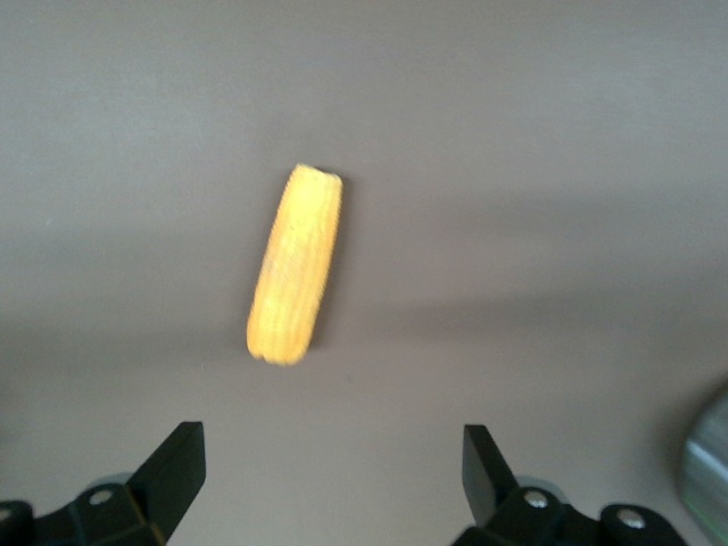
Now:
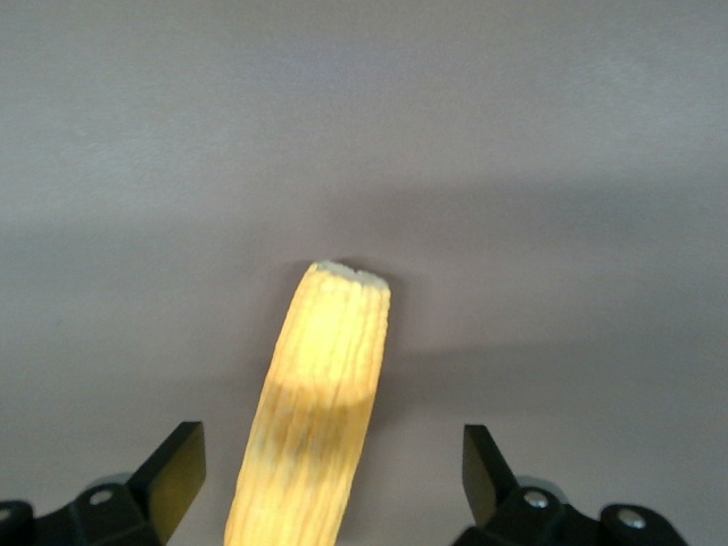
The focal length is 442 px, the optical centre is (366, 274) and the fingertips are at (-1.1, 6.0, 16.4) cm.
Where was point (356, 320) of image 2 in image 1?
[321, 192]
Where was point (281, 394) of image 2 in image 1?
[280, 233]
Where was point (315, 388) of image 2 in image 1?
[298, 228]
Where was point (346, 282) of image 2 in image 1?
[316, 172]
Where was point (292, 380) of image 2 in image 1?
[287, 224]
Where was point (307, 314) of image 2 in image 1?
[295, 190]
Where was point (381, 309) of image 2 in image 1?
[335, 188]
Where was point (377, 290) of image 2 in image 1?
[333, 178]
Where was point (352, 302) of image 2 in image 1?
[319, 181]
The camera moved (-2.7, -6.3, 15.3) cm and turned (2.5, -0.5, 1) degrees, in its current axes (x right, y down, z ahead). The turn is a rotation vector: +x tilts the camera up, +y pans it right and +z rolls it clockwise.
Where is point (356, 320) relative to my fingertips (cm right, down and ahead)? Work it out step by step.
Same point in image 1: (321, 192)
Lens distortion: small
Corrected for the turn = (321, 192) rotated by (-2.5, 0.5, -1) degrees = (324, 213)
Disparity in y = 213 - 320 = -107 px
Pixels from centre = 213 - 274 = -61 px
Depth = (focal length * move down - pixels from centre * move ahead) / disparity = (442 * (-6.3) - (-61) * 15.3) / (-107) = (-2784.6 - (-933.3)) / (-107) = -1851.3 / (-107) = 17.3 cm
Right of the camera = (x - centre x) * depth / focal length = (356 - 366) * 17.3 / 442 = -0.4 cm
Down from the camera = (y - centre y) * depth / focal length = (320 - 274) * 17.3 / 442 = 1.8 cm
From the fingertips = (right, down, depth) - fingertips = (-0.4, 1.8, 17.3) - (-1.1, 6.0, 16.4) = (0.7, -4.2, 0.9) cm
Between the fingers? no
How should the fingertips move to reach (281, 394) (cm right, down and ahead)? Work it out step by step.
Same point in image 1: (280, 233)
Lens distortion: small
Corrected for the turn = (280, 233) rotated by (-2.5, 0.5, -1) degrees = (284, 254)
Disparity in y = 254 - 394 = -140 px
Pixels from centre = 254 - 274 = -20 px
Depth = (focal length * move down - pixels from centre * move ahead) / disparity = (442 * (-6.3) - (-20) * 15.3) / (-140) = (-2784.6 - (-306)) / (-140) = -2478.6 / (-140) = 17.7 cm
Right of the camera = (x - centre x) * depth / focal length = (281 - 366) * 17.7 / 442 = -3.4 cm
Down from the camera = (y - centre y) * depth / focal length = (394 - 274) * 17.7 / 442 = 4.8 cm
From the fingertips = (right, down, depth) - fingertips = (-3.4, 4.8, 17.7) - (-1.1, 6.0, 16.4) = (-2.3, -1.2, 1.3) cm
Between the fingers? maybe
